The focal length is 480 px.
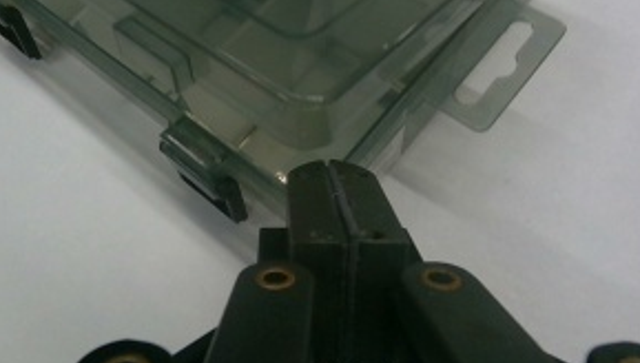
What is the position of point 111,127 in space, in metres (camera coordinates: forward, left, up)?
(0.176, 0.079, 0.021)

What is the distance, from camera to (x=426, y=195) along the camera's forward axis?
15.5cm

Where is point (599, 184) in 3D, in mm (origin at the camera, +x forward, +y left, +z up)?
(153, -85, -1)

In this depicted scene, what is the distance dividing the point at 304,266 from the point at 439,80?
7.2 centimetres

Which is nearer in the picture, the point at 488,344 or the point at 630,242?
the point at 488,344

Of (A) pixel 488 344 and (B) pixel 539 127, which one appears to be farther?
(B) pixel 539 127

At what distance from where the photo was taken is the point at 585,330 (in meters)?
0.14

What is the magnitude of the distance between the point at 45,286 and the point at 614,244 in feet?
0.58

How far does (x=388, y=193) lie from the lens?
0.16 meters

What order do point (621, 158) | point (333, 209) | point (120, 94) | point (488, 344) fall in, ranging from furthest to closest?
point (120, 94)
point (621, 158)
point (333, 209)
point (488, 344)

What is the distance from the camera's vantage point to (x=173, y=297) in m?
0.15

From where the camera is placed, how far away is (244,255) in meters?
0.15

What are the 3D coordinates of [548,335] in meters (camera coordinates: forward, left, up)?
(0.136, -0.062, -0.042)

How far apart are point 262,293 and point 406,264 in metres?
0.03

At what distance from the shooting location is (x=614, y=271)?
0.14 meters

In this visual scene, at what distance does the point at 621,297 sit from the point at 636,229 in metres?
0.02

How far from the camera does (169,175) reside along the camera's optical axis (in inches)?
6.51

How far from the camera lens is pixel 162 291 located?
14.8 centimetres

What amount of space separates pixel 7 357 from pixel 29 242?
3.8 cm

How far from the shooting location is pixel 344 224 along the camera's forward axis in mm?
83

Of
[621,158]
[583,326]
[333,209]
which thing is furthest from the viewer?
[621,158]

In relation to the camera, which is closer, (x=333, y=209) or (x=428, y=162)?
(x=333, y=209)

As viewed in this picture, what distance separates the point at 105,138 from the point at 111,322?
69 millimetres
